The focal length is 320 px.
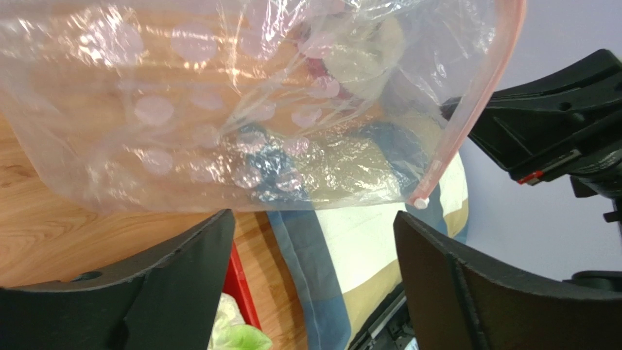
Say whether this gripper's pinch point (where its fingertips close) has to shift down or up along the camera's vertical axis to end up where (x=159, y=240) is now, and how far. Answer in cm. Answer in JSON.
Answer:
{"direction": "down", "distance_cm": 7.3}

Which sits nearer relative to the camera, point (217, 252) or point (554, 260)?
point (217, 252)

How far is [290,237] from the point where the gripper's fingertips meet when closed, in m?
0.370

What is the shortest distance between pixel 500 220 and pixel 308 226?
1.966 feet

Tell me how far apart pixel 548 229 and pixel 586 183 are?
59.1 cm

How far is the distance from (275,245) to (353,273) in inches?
6.21

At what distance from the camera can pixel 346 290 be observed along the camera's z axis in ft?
1.621

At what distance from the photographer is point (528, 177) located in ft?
0.849

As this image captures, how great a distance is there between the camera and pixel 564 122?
9.30 inches

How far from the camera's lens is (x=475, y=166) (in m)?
0.836

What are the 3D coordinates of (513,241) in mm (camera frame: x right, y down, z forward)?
(518, 165, 817)

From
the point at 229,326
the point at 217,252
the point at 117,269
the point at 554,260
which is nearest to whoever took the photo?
the point at 117,269

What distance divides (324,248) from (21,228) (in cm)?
38.6

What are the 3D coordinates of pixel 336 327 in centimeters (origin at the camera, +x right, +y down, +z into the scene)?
(3.4, 23.4, 49.2)

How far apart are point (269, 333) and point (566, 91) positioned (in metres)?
0.512

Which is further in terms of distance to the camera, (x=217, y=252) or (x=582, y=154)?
(x=582, y=154)

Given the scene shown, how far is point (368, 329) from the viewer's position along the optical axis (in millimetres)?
668

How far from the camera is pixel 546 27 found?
681mm

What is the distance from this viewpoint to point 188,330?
9.6cm

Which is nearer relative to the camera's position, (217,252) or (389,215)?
(217,252)

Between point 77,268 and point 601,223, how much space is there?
976 mm

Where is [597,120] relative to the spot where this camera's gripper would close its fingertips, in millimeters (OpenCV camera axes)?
(204, -60, 75)

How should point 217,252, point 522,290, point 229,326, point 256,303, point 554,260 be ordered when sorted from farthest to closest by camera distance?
point 554,260
point 256,303
point 229,326
point 217,252
point 522,290

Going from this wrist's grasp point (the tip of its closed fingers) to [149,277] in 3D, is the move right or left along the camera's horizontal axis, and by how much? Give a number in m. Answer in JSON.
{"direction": "left", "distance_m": 0.038}

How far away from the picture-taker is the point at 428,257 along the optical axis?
0.103 metres

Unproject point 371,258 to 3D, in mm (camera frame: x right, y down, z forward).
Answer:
(94, 133, 522)

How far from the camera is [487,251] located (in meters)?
0.869
